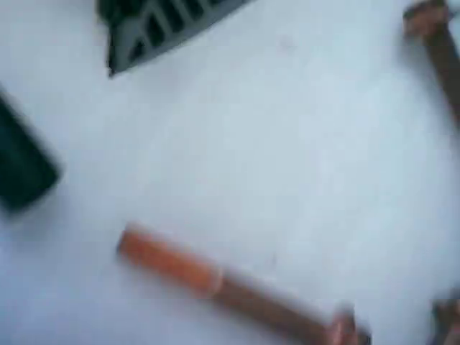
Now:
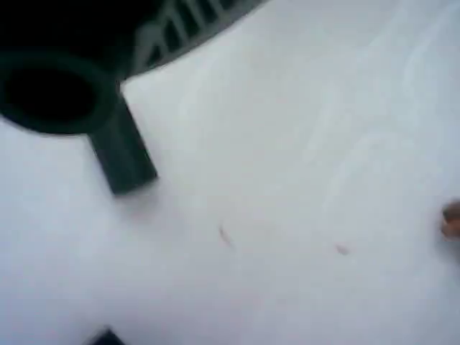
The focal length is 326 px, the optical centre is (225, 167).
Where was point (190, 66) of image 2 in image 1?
[254, 124]
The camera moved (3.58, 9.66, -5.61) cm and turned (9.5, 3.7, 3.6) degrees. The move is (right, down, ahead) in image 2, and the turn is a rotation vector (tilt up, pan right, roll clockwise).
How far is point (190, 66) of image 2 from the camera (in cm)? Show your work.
Same point in image 1: (254, 124)
Lens distortion: small
With the camera's turn undone = (254, 124) rotated by (-9.5, -3.7, -3.6) degrees = (232, 177)
Parallax in y = 177 - 66 = 111 px
Pixels from centre = 177 - 167 = 10 px
Depth = (focal length × move down - pixels from centre × move ahead) / parallax = (326 × 9.66 - 10 × (-5.61)) / 111 = (3149.16 - (-56.1)) / 111 = 3205.26 / 111 = 28.9 cm
